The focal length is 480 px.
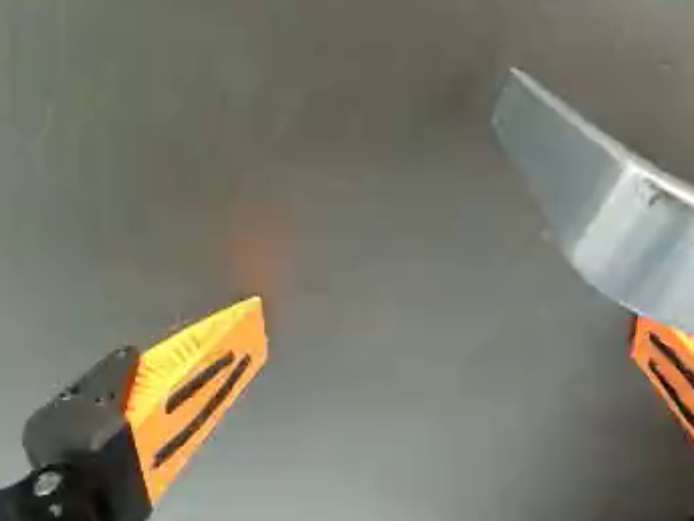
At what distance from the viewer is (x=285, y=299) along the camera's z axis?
18.4cm

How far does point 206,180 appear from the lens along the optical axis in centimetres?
16.4

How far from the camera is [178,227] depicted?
6.84 inches

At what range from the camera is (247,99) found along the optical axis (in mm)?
149

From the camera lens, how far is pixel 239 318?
17.6cm

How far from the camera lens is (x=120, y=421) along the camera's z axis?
0.129 metres

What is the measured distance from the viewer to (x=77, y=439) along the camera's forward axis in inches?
4.84

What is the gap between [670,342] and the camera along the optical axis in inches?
5.61

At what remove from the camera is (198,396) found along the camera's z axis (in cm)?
15.7
